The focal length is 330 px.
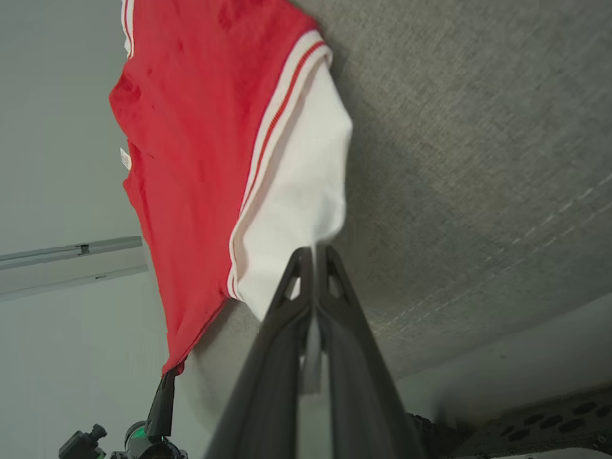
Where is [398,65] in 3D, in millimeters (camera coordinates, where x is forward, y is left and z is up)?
(113, -31, 56)

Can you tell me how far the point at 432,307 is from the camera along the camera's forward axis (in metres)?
0.136

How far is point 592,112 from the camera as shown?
0.271 feet

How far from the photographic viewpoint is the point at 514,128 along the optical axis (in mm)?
95

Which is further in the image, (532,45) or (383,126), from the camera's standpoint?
(383,126)

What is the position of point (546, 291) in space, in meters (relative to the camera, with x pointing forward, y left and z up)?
(0.108, -0.078, -0.020)

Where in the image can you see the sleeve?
[296,203]

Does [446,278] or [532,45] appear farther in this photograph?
[446,278]

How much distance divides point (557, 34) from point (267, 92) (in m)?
0.110

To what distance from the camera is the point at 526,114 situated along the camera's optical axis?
0.092 m

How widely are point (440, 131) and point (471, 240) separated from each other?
3.8 centimetres

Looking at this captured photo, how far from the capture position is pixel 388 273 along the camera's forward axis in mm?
146

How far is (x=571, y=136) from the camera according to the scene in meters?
0.087

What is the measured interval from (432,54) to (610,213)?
0.068m

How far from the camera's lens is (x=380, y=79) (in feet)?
0.392

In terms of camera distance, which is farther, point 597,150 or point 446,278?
point 446,278

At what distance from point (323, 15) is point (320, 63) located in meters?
0.018

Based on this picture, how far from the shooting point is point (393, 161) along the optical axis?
12.6cm
